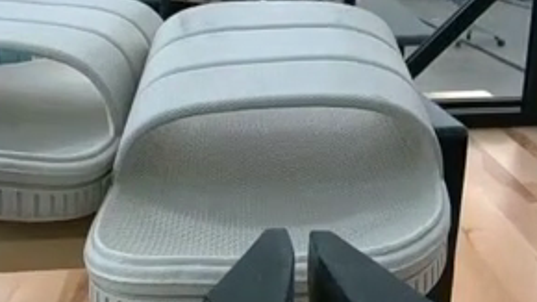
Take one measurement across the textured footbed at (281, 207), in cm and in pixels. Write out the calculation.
True span ≈ 10.0 cm
Opposite edges: (89, 239), (441, 182)
Span in pixels = √((441 − 89)² + (239 − 182)²) = 357 px
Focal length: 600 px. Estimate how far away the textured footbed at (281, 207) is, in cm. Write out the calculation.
Depth = focal length × true span ÷ span in pixels = 600 × 10.0 ÷ 357 = 16.8 cm
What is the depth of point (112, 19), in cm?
23.6
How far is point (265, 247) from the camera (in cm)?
9.7
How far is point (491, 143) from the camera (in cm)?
75.4
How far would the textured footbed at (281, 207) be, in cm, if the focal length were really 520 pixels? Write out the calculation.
Depth = focal length × true span ÷ span in pixels = 520 × 10.0 ÷ 357 = 14.6 cm
